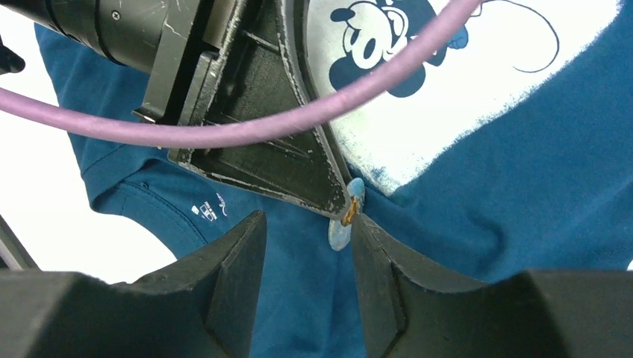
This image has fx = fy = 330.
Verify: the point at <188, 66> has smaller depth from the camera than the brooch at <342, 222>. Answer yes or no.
Yes.
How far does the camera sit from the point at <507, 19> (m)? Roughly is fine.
0.19 metres.
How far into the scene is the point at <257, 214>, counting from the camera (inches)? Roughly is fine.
5 inches.
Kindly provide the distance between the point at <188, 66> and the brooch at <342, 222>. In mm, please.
103 millimetres.
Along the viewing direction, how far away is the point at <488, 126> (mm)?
190 millimetres.
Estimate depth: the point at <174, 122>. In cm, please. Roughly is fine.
14 centimetres.
